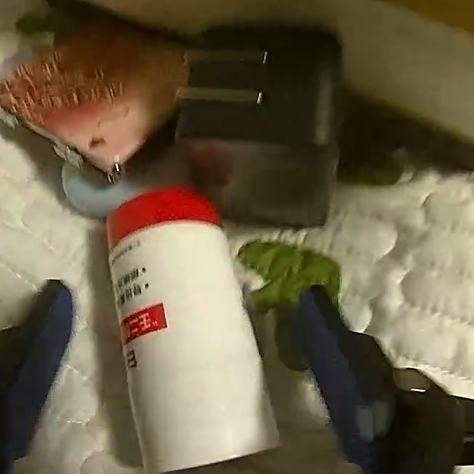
(1) Do you have the red cap in sight? (Y/N)
Solution: Y
(2) Does the black power adapter at <263, 121> measure less than 9.3cm from side to side? (Y/N)
Solution: Y
(3) Point to the pink embossed case, then give the depth in cm.
Solution: <90, 97>, 14.5cm
